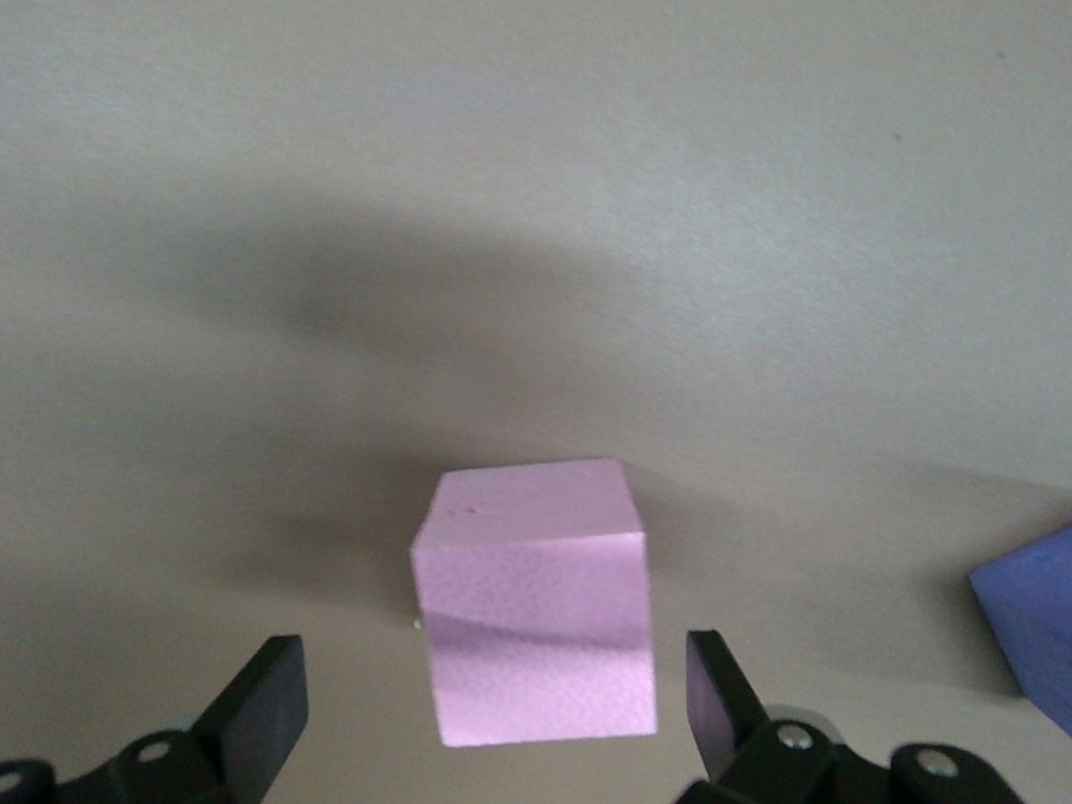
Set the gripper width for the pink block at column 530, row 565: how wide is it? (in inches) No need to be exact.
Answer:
The pink block at column 530, row 565: about 2 in.
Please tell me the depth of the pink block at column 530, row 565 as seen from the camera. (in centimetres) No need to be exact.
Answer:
Close to 17 cm.
